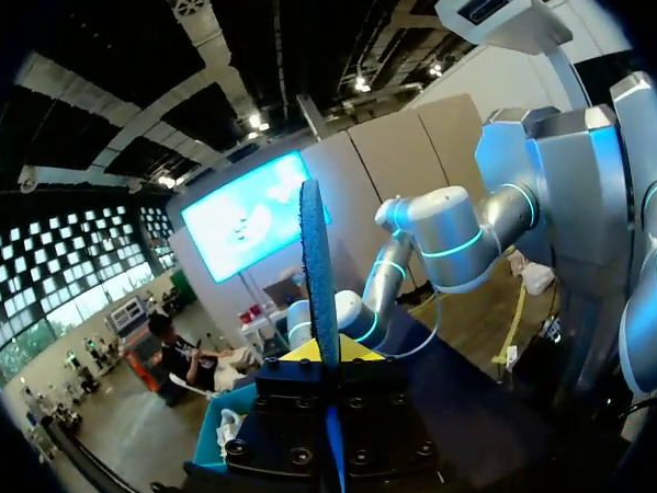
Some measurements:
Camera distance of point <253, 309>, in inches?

~80.4 inches

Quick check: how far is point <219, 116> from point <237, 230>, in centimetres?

~515.8 centimetres

